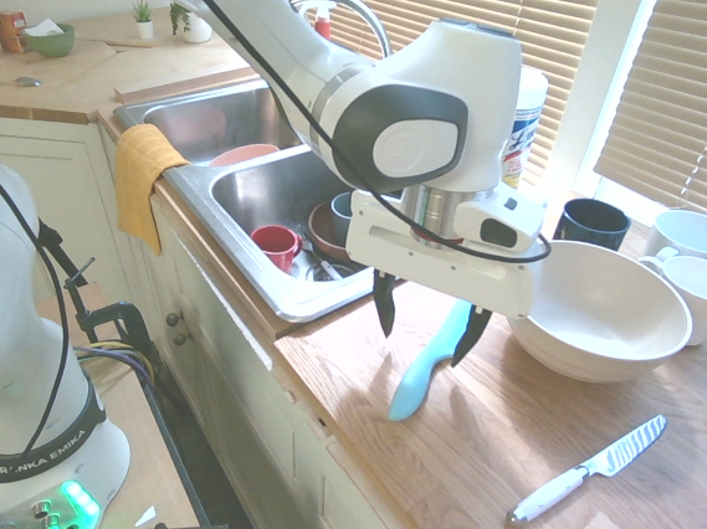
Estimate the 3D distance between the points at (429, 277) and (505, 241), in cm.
9.9
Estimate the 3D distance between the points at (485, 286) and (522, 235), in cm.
7.5
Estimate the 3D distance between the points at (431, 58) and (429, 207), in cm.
13.0
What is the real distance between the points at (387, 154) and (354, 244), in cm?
19.0
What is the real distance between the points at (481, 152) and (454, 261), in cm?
11.8
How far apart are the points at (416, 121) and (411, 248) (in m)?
0.176
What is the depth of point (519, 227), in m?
0.418
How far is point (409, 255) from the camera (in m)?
0.505
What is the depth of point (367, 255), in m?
0.537
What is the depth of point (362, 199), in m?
0.522
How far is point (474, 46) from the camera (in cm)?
36.6
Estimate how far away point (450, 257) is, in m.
0.481
